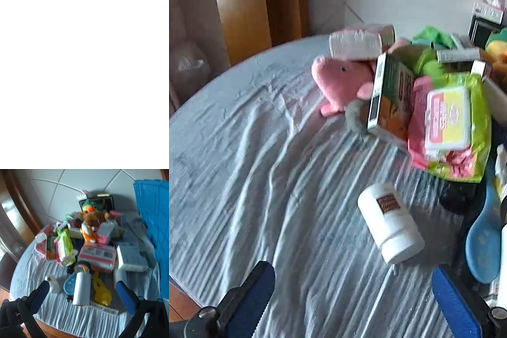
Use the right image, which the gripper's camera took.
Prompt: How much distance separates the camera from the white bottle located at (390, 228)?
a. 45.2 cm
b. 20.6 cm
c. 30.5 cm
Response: b

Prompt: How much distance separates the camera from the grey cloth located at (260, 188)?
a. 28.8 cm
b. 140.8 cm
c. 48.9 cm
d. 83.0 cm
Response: a

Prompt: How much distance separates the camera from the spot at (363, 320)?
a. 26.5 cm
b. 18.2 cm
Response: b

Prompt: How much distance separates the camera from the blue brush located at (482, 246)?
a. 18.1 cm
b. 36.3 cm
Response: a

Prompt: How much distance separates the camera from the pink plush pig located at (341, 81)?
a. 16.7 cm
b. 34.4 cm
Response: b

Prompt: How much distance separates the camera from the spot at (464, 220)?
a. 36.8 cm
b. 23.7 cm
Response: b

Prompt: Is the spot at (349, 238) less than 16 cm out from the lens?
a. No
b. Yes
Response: a

